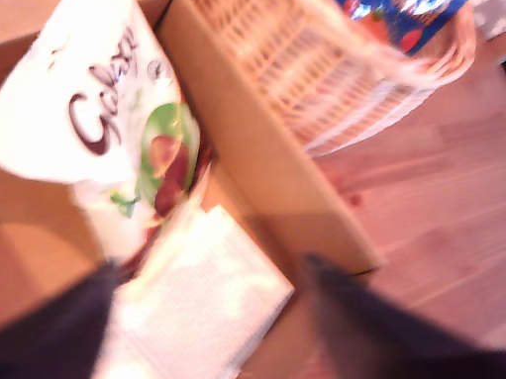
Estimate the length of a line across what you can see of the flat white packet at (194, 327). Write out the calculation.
Actual size: about 8.3 cm
Endpoints: (129, 283), (244, 361)
Size in pixels = sqrt((244 - 129)^2 + (361 - 283)^2) = 139 px
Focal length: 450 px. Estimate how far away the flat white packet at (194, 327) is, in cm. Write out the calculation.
Depth = focal length * actual size / size in pixels = 450 * 8.3 / 139 = 26.9 cm
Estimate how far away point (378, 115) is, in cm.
26.6
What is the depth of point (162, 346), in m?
0.24
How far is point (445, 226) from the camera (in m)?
0.40
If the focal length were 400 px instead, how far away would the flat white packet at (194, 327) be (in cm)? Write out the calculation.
Depth = focal length * actual size / size in pixels = 400 * 8.3 / 139 = 23.9 cm
